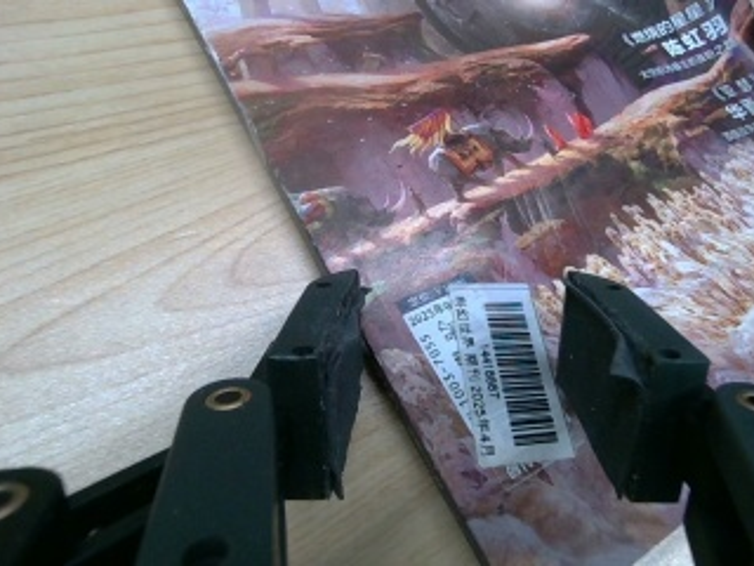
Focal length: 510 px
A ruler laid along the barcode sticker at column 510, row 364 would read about 3 cm.
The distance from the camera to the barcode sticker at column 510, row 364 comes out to 10 cm.
